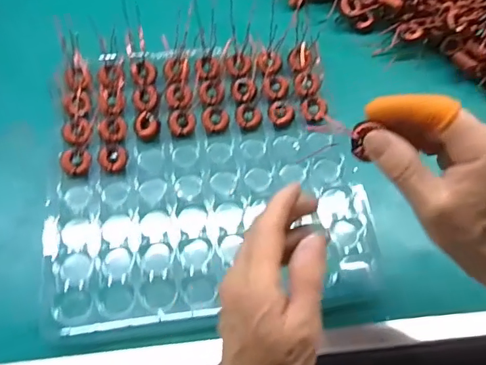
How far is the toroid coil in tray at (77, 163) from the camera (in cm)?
43.5
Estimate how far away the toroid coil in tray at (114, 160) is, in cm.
43.8
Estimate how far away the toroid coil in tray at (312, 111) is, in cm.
47.8
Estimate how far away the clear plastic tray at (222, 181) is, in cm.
44.7
